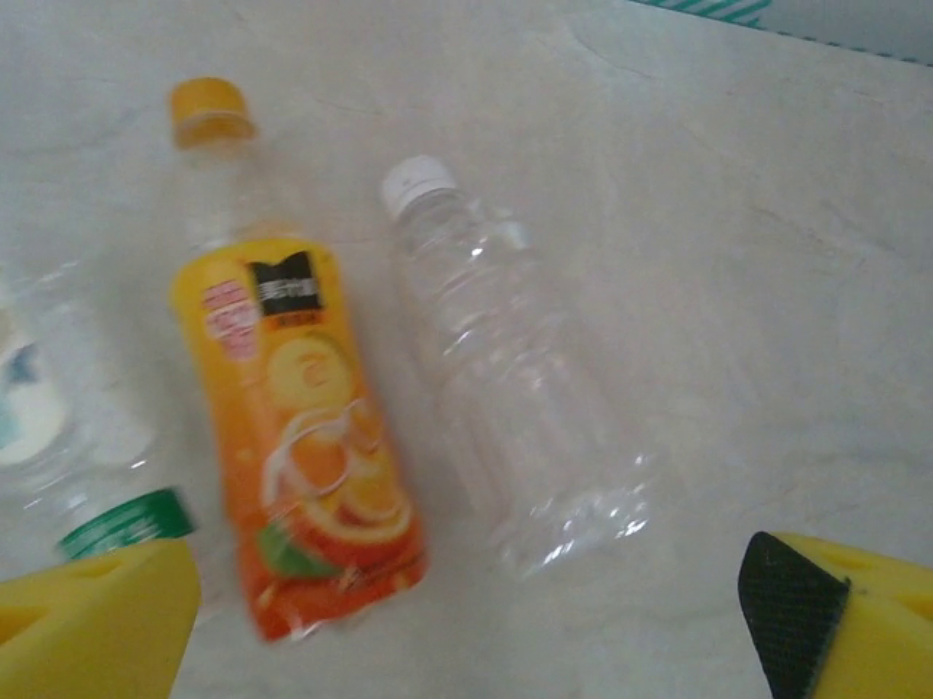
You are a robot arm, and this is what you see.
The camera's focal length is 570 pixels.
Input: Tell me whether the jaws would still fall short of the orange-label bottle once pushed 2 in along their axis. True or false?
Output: True
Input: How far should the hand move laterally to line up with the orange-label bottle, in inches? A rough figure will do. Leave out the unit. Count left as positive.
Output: +2
